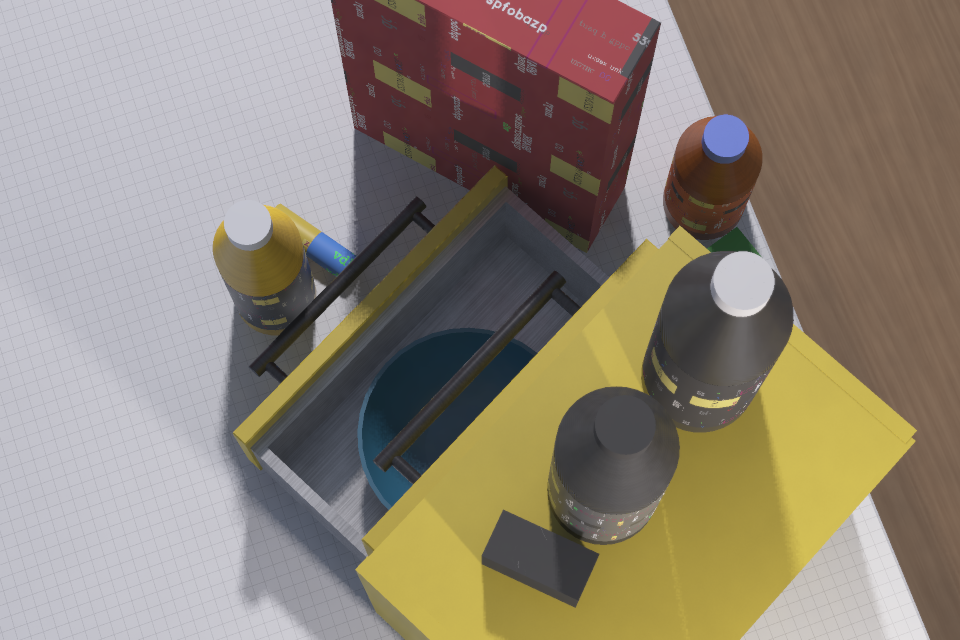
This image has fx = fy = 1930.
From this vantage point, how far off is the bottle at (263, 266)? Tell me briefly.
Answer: Depth: 1.26 m.
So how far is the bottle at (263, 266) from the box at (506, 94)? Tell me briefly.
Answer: ~0.20 m
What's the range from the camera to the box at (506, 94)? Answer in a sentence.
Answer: It's roughly 1.20 m from the lens.
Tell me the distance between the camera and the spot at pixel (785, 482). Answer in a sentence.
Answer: Its depth is about 1.13 m.
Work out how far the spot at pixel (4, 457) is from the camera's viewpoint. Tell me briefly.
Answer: Approximately 1.37 m.
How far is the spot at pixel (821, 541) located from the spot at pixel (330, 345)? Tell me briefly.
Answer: Roughly 0.35 m.
